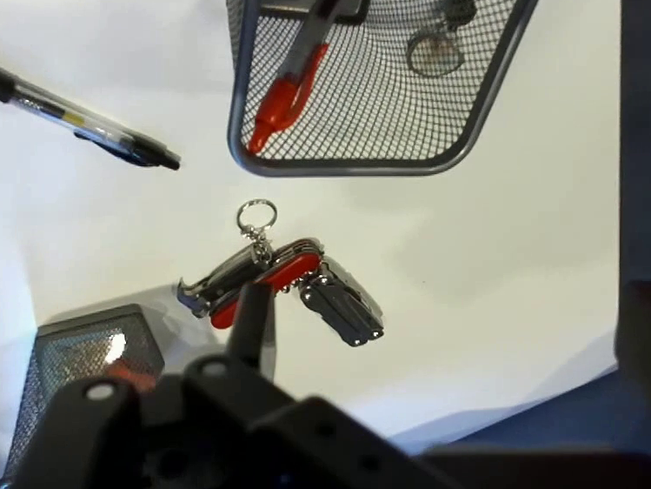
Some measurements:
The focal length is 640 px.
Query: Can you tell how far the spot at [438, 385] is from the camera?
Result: 60.7 cm.
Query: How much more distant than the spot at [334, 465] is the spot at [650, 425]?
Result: 55.8 cm.
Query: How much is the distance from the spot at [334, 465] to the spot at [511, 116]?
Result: 34.9 cm.
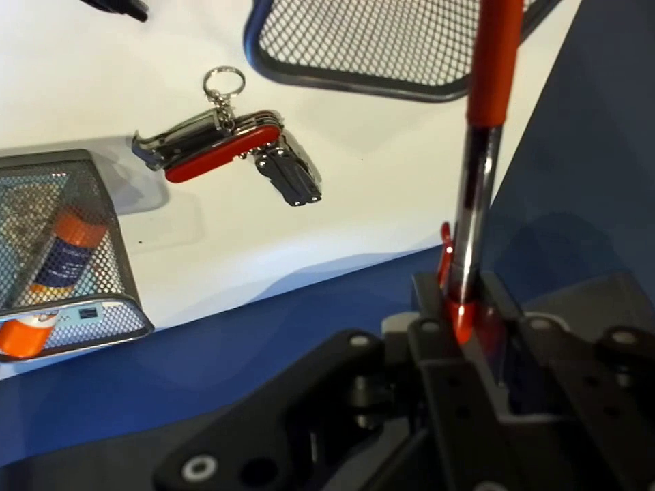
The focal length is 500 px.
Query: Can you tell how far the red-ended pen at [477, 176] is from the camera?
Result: 13.5 cm.
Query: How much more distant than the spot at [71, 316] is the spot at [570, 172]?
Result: 38.0 cm.
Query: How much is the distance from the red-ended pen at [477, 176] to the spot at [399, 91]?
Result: 6.5 cm.
